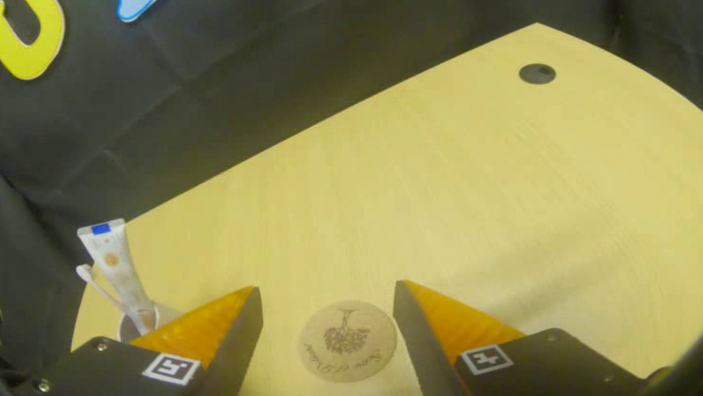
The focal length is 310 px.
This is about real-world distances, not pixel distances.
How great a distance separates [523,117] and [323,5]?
35.6 centimetres

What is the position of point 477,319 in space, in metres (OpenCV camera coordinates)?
(0.053, 0.059, 0.111)

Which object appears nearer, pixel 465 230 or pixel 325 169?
pixel 465 230

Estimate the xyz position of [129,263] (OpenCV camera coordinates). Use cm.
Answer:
(-20.2, 7.8, 22.2)

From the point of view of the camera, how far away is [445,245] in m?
0.282

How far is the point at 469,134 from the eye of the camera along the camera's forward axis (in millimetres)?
362

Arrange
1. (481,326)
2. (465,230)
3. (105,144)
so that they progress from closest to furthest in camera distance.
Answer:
(481,326)
(465,230)
(105,144)

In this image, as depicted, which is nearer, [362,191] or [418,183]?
[418,183]

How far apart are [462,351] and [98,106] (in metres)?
0.746

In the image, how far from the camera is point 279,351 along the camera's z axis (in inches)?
10.62

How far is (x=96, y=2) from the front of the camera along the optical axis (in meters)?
0.296

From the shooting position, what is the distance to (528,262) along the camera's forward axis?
0.763 feet

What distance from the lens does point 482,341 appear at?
9.4 cm

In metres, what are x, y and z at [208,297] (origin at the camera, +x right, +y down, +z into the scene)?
(-0.185, 0.157, 0.357)

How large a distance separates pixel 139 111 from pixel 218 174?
24.1cm

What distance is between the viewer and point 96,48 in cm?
37.1

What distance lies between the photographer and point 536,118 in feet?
1.063

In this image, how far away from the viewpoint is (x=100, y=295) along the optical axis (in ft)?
1.525

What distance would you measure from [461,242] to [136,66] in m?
0.626

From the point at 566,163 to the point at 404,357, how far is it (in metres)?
0.269

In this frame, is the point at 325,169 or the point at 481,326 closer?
the point at 481,326

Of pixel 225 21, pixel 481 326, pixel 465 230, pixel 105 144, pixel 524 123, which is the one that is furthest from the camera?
pixel 105 144

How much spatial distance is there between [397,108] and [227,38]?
319 mm
